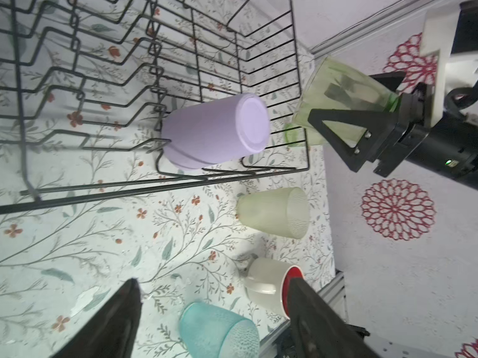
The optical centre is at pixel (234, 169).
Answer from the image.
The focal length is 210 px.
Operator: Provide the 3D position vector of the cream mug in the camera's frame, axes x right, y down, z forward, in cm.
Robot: (9.3, 17.8, 37.4)
